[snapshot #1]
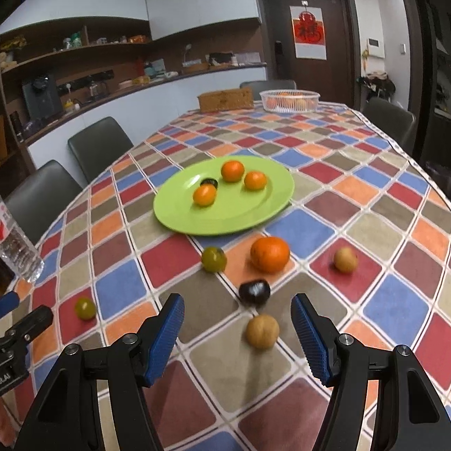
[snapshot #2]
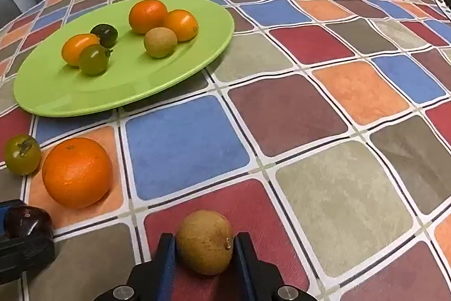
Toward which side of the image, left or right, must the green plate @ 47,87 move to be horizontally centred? Right.
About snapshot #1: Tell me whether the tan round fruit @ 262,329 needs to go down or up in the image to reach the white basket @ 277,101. Up.
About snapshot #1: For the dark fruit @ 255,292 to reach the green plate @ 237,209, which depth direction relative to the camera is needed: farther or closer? Farther.
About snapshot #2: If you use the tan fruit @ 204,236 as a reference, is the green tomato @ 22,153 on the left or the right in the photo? Left.
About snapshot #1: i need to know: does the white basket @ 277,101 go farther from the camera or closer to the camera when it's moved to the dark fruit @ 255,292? Closer.
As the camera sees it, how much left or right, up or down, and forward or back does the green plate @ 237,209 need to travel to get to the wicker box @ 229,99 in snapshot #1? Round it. 0.04 m to the left, then 0.60 m up, then 0.53 m forward.
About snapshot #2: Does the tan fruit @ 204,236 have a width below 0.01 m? No.
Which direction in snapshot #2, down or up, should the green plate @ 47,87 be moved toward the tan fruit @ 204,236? Down.
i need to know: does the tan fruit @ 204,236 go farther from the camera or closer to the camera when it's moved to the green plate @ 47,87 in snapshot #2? Farther.
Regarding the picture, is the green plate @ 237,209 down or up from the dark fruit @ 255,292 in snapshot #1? Up.
